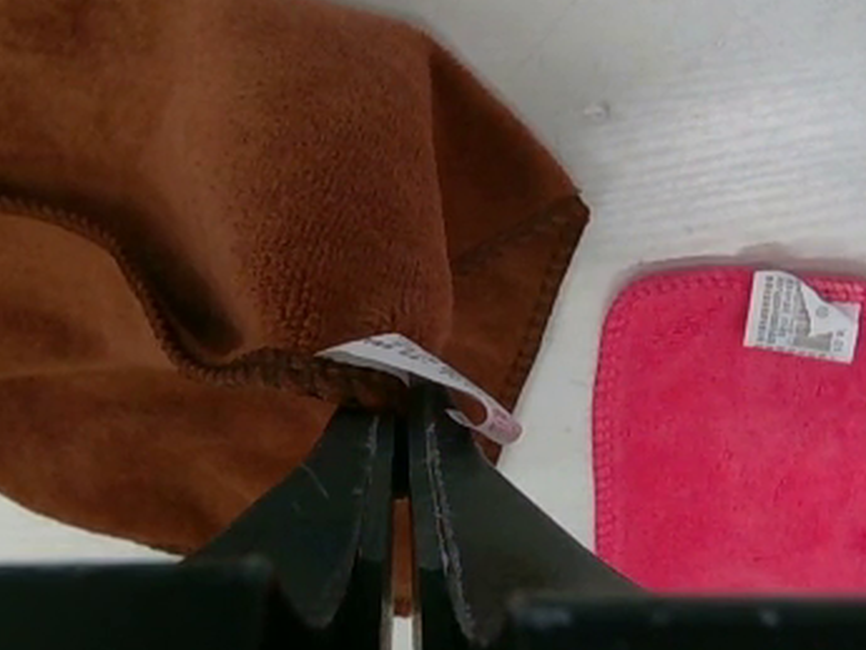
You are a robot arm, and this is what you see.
Q: Between the small white label seen at 387,352 and the white care label seen at 789,317, which is further from where the shot was taken?
A: the white care label
Q: Can you tell how far the brown towel is from the camera in cm?
A: approximately 24 cm
